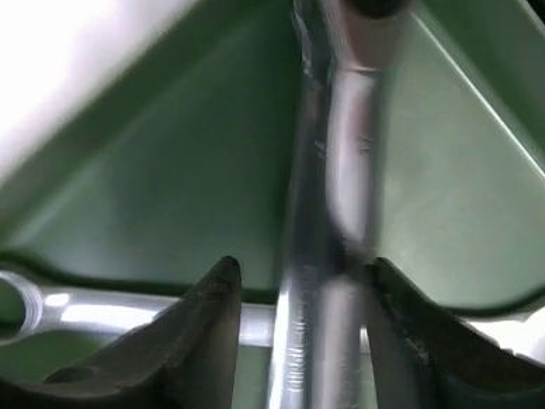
What's the depth to point x=188, y=350?
a) 3.3 inches
b) 6.3 inches
c) 0.9 inches
d) 1.7 inches
a

Which sits further from the lens, point x=520, y=323 or point x=528, y=384?
a) point x=528, y=384
b) point x=520, y=323
b

Please compute the straight-line distance between point x=162, y=388 and point x=337, y=263.
a) 7.6 inches
b) 1.7 inches
c) 3.6 inches
c

Work out how far point x=188, y=350 is from point x=490, y=82.
a) 2.3 inches
b) 5.0 inches
c) 1.1 inches
d) 10.9 inches
b

Depth reading at point x=162, y=388?
a) 4.1 inches
b) 9.3 inches
c) 6.1 inches
d) 2.7 inches
d

Now find how far point x=346, y=267 is from point x=528, y=384.
a) 5.4 inches
b) 3.6 inches
b

What's the distance to point x=337, y=263 from the camera position?
a) 6.0 inches
b) 10.6 inches
a

